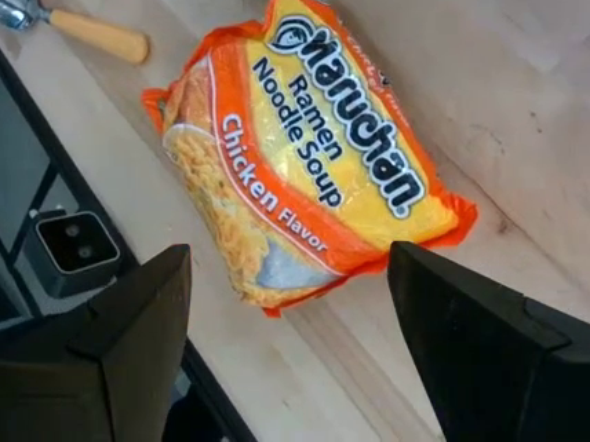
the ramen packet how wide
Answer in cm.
9.8 cm
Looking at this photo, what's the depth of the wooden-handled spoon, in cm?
31.3 cm
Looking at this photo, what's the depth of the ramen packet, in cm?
18.2 cm
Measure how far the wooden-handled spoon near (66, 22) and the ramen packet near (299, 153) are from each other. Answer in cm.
22.5 cm
